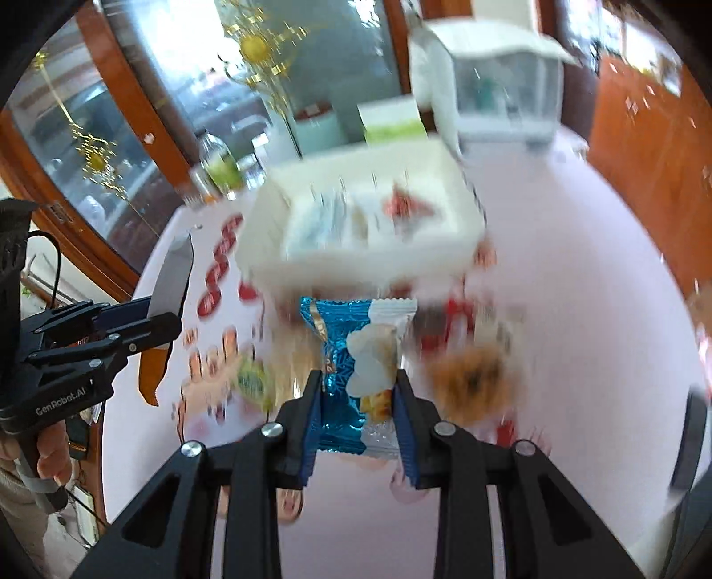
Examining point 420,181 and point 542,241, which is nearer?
point 542,241

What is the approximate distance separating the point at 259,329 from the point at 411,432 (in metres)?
0.326

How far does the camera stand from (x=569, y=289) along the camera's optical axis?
287 millimetres

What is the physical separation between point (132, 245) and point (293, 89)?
44.58 inches

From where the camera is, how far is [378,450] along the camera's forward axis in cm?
10.8

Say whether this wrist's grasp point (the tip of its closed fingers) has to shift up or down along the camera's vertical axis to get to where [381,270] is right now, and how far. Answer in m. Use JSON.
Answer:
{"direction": "up", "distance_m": 0.079}

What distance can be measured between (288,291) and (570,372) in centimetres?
38.3

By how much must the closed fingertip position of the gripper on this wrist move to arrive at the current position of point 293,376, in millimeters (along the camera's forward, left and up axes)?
(178, 76, -46)

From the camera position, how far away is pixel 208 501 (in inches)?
2.02

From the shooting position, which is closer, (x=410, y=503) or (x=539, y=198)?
(x=410, y=503)

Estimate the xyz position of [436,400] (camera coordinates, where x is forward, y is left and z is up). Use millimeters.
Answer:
(236, -74, -87)

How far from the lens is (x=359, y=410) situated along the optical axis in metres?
0.107

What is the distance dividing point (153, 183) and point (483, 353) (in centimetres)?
187.8

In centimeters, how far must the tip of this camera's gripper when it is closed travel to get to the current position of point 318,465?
18.9

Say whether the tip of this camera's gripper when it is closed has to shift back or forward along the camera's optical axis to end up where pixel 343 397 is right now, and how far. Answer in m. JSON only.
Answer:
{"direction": "back", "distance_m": 0.020}

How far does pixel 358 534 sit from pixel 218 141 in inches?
29.94

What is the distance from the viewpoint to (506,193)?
40.0cm

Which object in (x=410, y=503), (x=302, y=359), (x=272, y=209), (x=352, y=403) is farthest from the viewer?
(x=272, y=209)

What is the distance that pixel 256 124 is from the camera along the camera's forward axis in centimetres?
53.0

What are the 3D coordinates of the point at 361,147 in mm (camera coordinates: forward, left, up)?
(406, -7, 269)

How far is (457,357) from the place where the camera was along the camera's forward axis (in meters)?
0.239

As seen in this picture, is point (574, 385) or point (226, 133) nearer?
point (574, 385)

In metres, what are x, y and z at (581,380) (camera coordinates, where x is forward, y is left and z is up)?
(0.229, -0.263, -0.086)

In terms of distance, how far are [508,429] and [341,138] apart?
0.596 meters

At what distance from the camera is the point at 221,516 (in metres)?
0.235

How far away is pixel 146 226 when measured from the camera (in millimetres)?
1168

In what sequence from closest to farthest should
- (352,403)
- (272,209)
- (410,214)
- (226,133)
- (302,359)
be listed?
(352,403)
(302,359)
(410,214)
(272,209)
(226,133)
